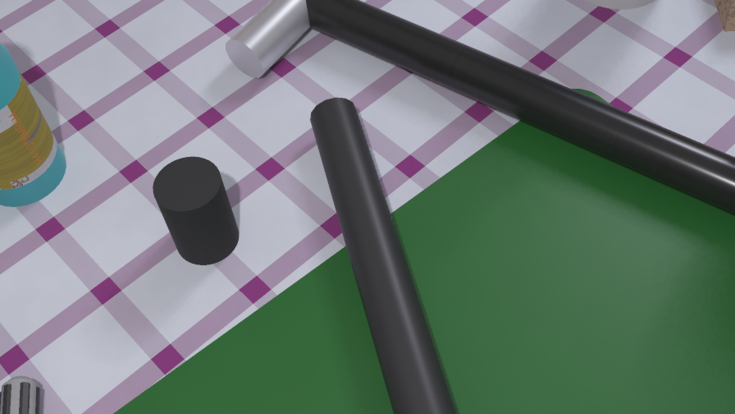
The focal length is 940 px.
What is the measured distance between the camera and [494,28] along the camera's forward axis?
53.8 cm

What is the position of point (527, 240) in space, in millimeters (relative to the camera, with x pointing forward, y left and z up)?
(451, -77, -16)

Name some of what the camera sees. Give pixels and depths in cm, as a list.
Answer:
- cylinder (196, 210): 42.2 cm

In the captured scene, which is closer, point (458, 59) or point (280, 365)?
point (280, 365)

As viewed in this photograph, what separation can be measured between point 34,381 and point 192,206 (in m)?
0.104

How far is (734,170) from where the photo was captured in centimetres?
43.5

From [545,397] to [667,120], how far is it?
6.80 inches

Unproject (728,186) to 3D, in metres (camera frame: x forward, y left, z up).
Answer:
(0.435, -0.168, 0.009)

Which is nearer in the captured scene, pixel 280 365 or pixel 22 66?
pixel 280 365

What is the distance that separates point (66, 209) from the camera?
1.587 feet

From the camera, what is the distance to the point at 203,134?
0.507 metres

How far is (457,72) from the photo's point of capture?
1.613ft

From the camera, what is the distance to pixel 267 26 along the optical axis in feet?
1.693

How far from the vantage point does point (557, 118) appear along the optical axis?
18.47 inches

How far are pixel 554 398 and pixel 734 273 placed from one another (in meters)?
0.107

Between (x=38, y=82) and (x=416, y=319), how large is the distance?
279 mm

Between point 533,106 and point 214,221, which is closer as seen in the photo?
point 214,221

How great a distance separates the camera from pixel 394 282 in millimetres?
413
